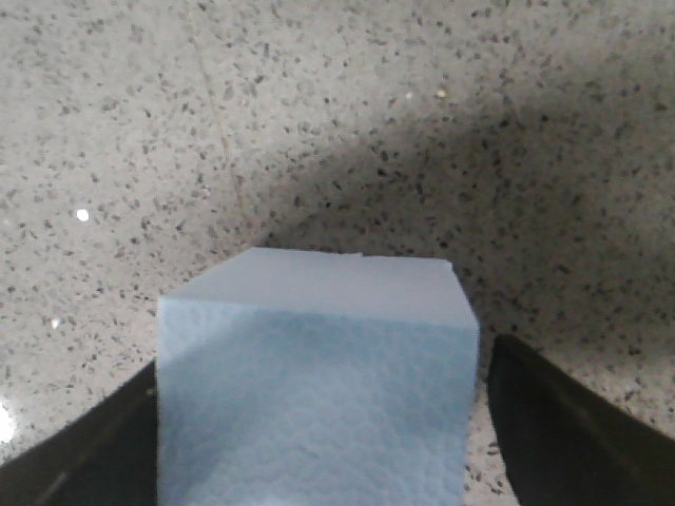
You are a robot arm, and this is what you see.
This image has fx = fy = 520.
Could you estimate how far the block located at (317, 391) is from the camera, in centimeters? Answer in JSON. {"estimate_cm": 9.7}
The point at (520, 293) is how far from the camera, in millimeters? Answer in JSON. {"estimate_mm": 149}
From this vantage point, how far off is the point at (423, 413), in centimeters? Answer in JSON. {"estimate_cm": 9.4}
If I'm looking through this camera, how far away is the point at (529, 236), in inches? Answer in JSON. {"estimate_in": 5.8}
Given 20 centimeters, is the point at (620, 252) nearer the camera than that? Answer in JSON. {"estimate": true}
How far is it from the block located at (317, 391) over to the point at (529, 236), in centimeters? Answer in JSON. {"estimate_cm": 8.3}
